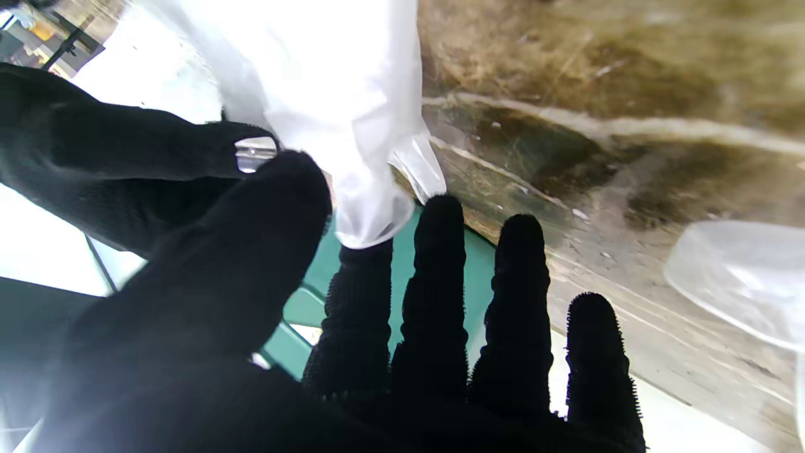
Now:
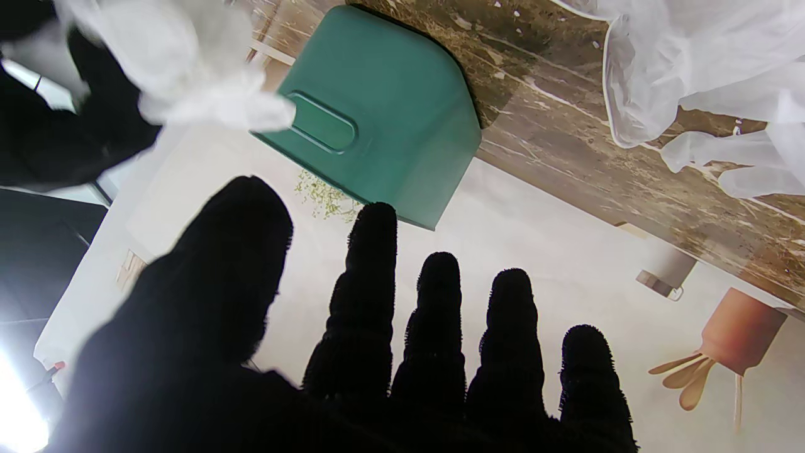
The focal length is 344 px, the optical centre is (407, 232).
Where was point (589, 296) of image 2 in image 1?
out of view
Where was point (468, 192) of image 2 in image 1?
hidden
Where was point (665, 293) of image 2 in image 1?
out of view
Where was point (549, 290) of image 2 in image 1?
out of view
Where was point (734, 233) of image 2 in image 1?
out of view
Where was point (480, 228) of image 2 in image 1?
hidden
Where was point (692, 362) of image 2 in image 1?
out of view
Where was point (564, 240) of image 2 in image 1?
hidden
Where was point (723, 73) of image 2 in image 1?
out of view
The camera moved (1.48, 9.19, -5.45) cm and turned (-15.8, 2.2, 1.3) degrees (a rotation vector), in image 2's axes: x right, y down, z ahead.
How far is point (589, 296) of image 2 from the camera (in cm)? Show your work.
In image 1: out of view, so can't triangulate
Depth by eye ≈ 54.0 cm
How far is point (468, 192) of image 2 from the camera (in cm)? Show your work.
In image 1: hidden, so can't triangulate
Depth by eye ≈ 64.9 cm
